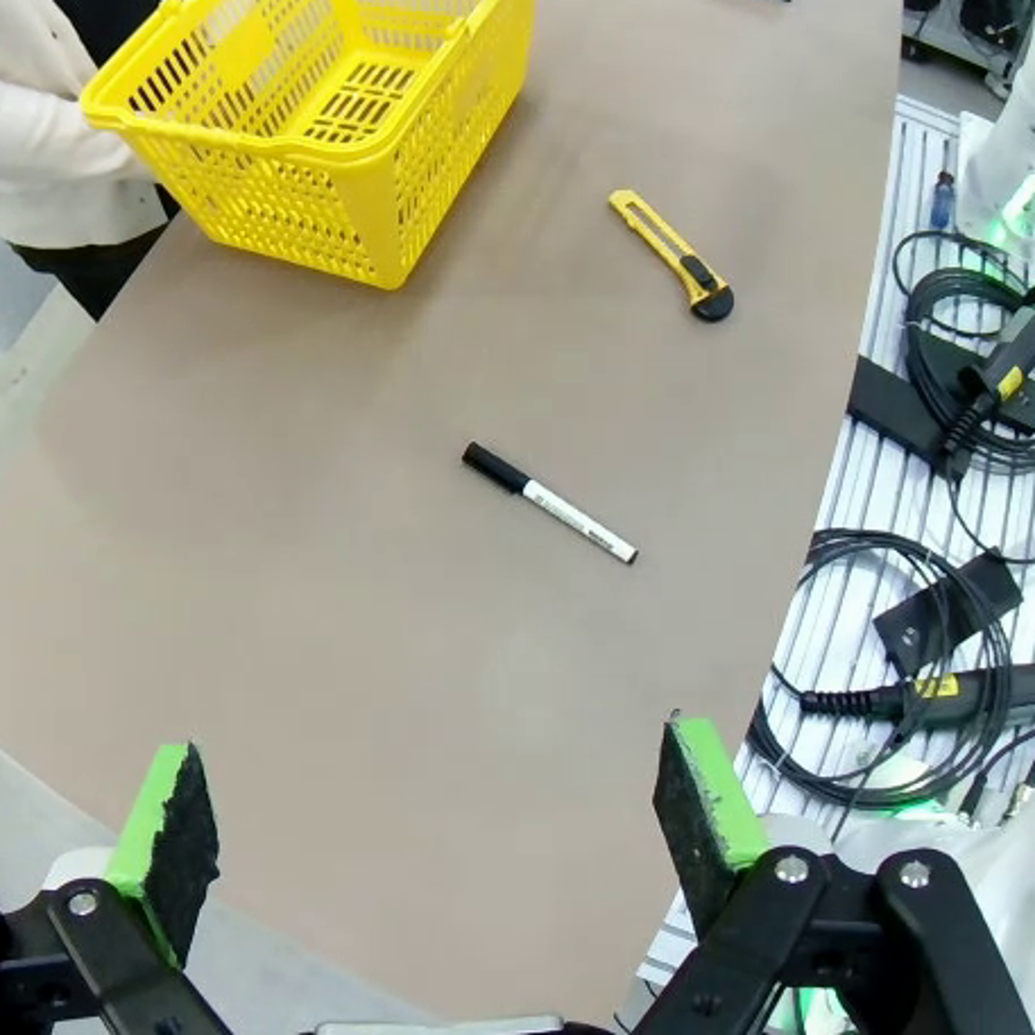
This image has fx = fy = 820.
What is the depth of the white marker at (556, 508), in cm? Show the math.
True size ≈ 13.5 cm
Edge pixels: (467, 451), (635, 558)
Apparent size = √((635 - 467)² + (558 - 451)²) = 199 px
Distance from the camera = focal length · true size / apparent size = 820 · 13.5 / 199 = 55.6 cm
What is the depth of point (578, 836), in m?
0.46
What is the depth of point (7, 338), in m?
1.90
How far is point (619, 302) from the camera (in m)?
0.60
